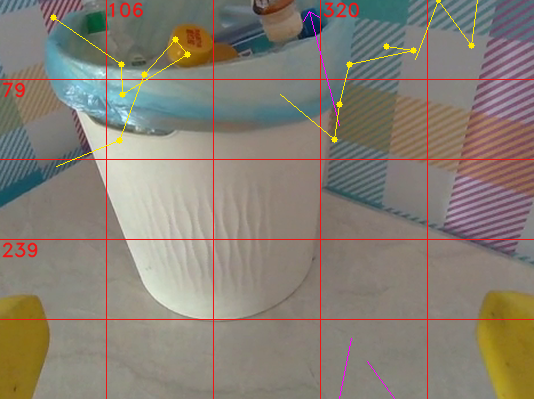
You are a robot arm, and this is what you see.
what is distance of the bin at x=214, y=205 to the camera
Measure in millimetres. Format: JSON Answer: {"estimate_mm": 382}
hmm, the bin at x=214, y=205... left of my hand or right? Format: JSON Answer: {"estimate": "left"}
